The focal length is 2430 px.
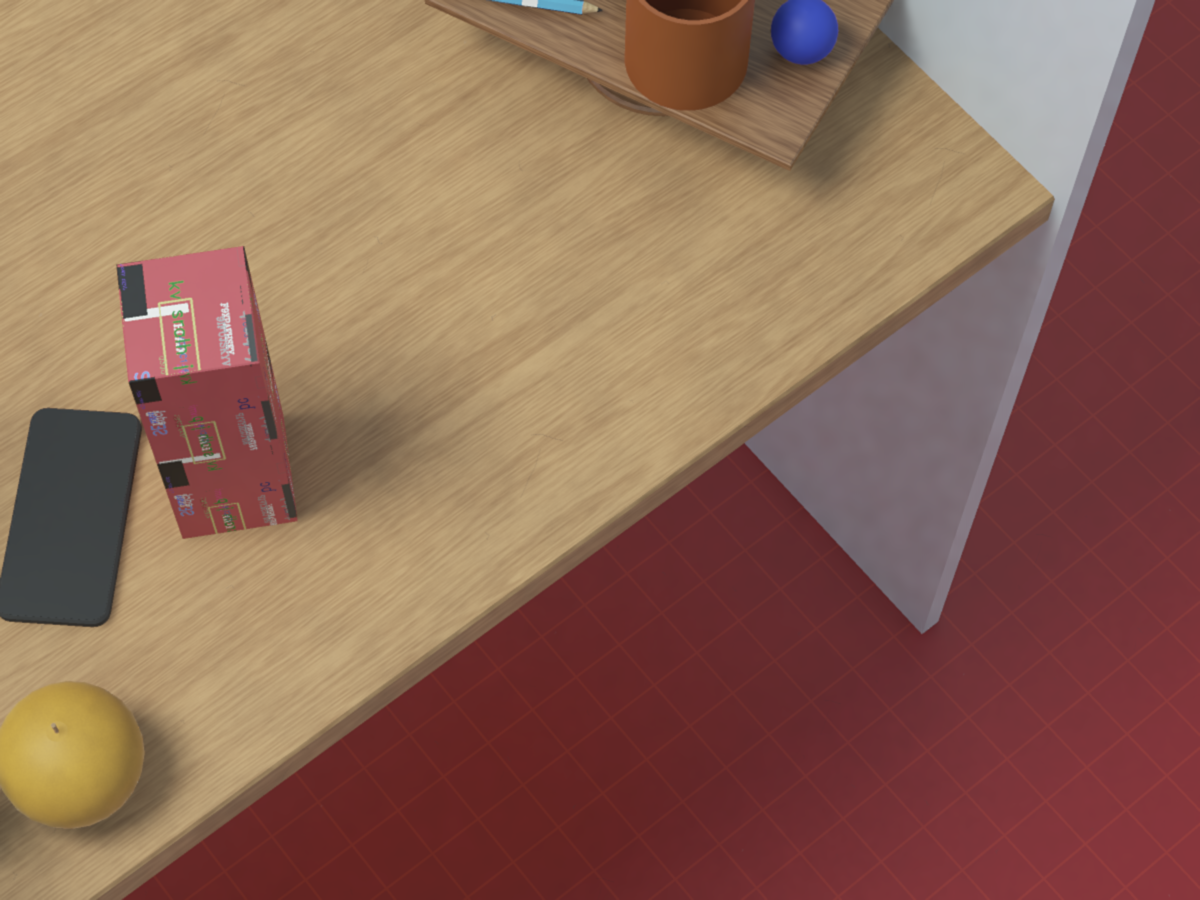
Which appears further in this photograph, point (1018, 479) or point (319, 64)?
point (1018, 479)

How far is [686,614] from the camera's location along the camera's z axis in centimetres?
225.5

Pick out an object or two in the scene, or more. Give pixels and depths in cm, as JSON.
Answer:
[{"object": "box", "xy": [207, 390], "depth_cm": 132.0}, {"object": "phone", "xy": [69, 517], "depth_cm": 147.5}]

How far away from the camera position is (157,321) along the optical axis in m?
1.313

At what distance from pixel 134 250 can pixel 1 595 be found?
25.2cm

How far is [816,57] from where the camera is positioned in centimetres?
154.0

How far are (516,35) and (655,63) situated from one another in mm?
110

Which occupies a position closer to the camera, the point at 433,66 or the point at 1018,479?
the point at 433,66

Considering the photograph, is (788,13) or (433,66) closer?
(788,13)

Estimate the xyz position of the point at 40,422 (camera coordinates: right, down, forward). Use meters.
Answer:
(-0.346, -0.017, 1.504)

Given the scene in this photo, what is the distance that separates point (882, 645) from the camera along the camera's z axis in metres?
2.243

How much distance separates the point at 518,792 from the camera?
217.7 centimetres

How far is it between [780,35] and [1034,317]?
32.2 centimetres

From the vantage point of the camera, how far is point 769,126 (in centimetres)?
154.1

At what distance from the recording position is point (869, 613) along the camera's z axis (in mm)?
2258

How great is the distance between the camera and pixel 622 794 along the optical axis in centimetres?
217.7

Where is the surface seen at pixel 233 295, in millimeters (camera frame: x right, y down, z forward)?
(-199, -84, 1321)

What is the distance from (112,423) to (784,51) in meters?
0.481
